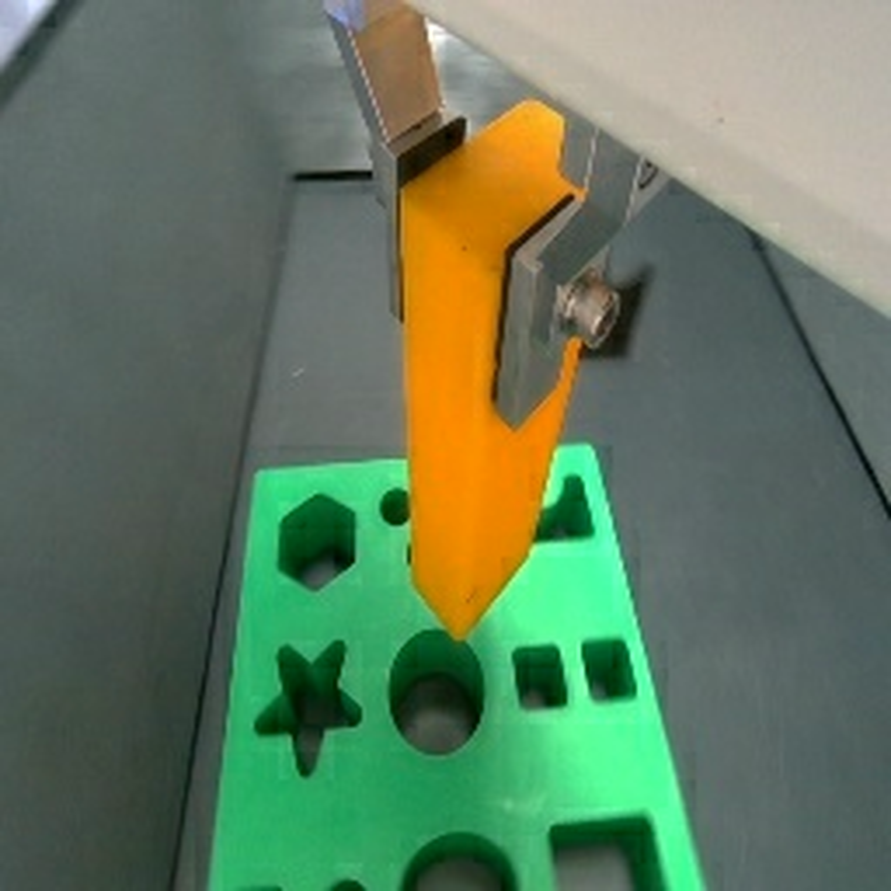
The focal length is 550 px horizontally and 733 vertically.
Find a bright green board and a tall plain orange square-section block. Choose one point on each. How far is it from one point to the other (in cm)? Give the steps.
Bright green board: at (569, 757), depth ≈ 28.0 cm
Tall plain orange square-section block: at (478, 482), depth ≈ 15.9 cm
Difference across the image ≈ 12.6 cm
Depth difference = 28.0 − 15.9 = 12.1 cm
Distance = √(difference across the image² + depth difference²) = √(12.6² + 12.1²) = 17.5 cm
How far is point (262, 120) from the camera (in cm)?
60.0
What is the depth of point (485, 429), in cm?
14.7
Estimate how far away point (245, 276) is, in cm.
49.3
